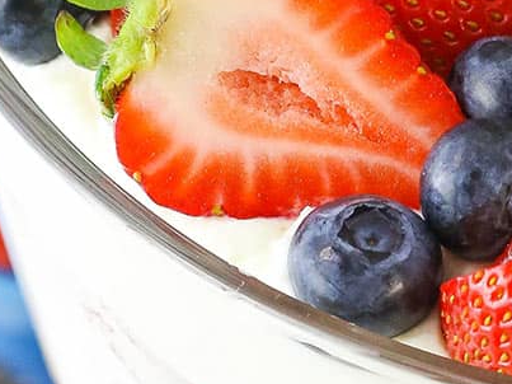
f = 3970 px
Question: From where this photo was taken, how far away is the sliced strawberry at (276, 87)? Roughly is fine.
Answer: 418 mm

